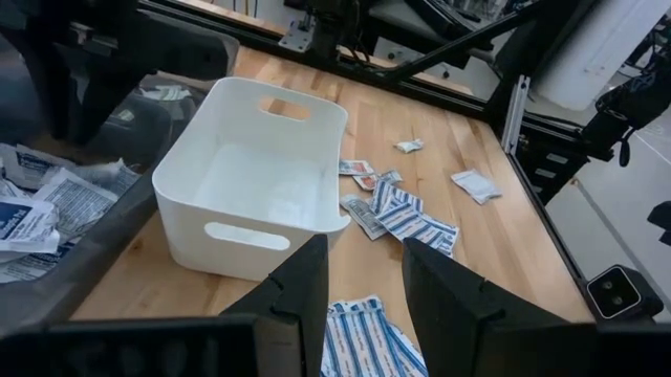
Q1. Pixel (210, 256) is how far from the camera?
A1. around 9.9 inches

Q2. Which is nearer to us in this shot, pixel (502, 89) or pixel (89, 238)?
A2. pixel (89, 238)

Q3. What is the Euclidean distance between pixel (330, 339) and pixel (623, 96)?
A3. around 29.0 inches

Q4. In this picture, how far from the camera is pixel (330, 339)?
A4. around 10.0 inches

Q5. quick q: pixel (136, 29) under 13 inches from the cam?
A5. yes

